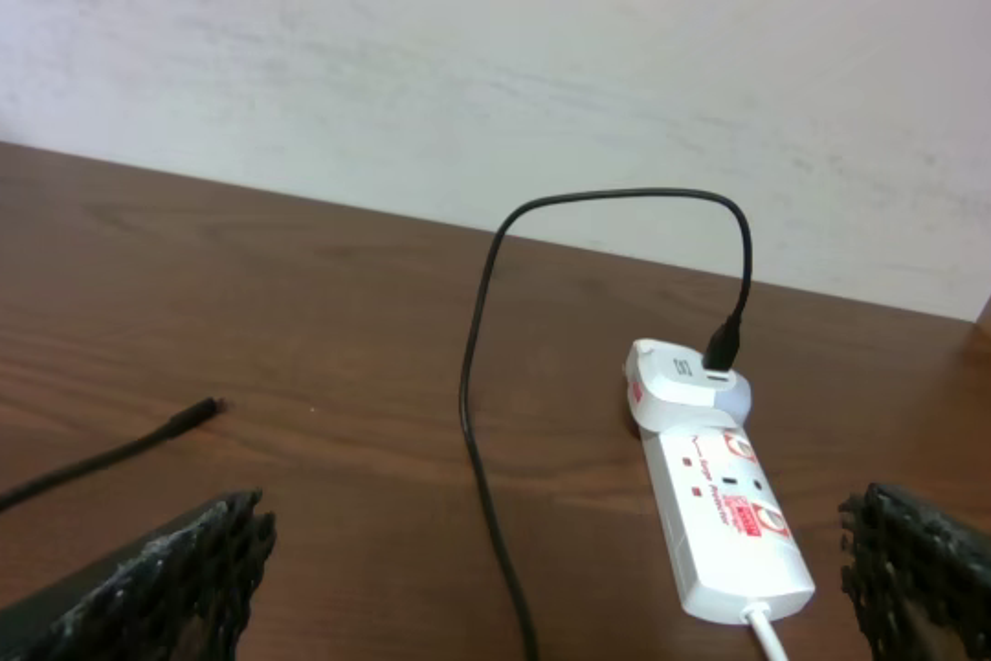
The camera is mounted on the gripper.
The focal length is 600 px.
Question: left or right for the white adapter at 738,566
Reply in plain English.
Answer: Right!

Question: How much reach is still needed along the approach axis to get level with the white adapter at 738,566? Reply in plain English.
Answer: It's 13.9cm.

